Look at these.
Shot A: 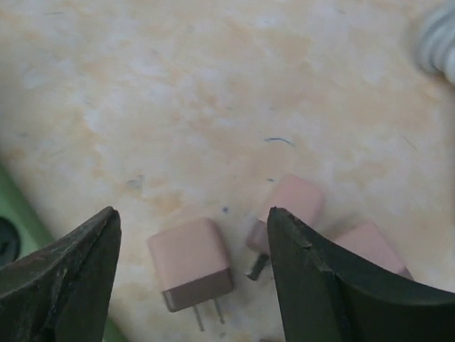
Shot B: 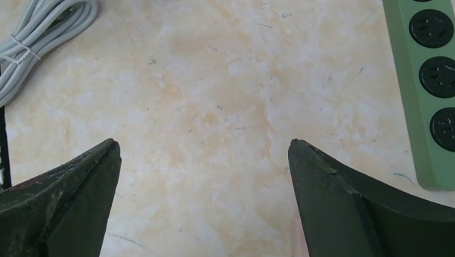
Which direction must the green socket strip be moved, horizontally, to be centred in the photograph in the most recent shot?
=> left
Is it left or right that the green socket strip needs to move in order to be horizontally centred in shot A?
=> right
